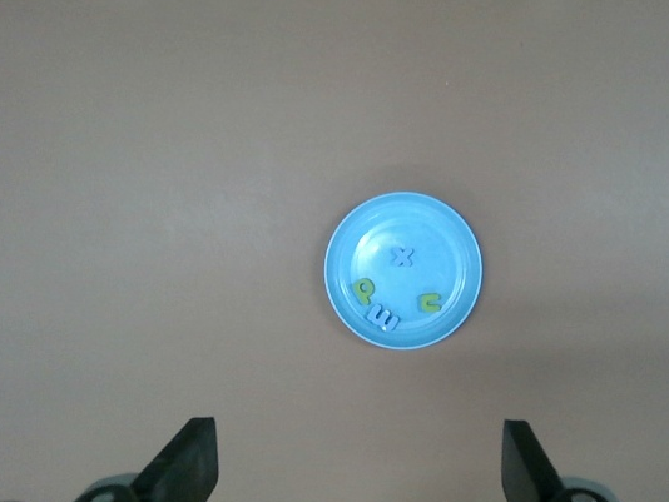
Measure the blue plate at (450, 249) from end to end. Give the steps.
Real size ≈ 20.1 cm
Opposite edges: (323, 271), (482, 271)
Apparent size = 482 - 323 = 159 px
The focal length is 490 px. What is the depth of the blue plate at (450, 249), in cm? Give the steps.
Distance from the camera = focal length * real size / apparent size = 490 * 20.1 / 159 = 61.9 cm
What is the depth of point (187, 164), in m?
0.633
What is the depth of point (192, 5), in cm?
62.9
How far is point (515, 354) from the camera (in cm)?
64.4
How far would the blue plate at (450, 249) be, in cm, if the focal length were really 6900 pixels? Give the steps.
Distance from the camera = focal length * real size / apparent size = 6900 * 20.1 / 159 = 872.3 cm
